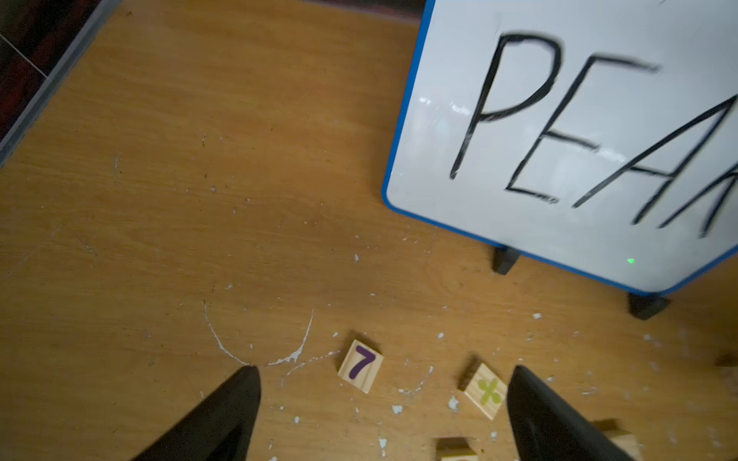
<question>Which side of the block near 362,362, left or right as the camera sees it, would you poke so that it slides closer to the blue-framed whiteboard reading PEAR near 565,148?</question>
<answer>left</answer>
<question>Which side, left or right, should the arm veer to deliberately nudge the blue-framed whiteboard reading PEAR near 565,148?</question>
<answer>right</answer>
